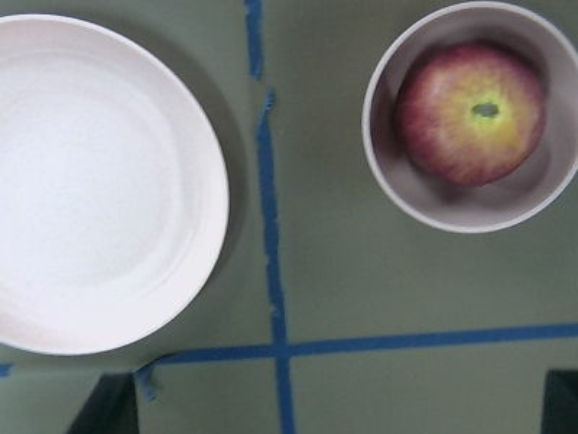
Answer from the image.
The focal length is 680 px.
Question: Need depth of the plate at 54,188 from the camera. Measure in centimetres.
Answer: 40.7cm

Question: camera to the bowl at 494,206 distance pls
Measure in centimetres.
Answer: 38.2cm

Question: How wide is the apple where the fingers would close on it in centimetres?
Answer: 7.4cm

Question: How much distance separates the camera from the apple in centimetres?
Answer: 33.8cm

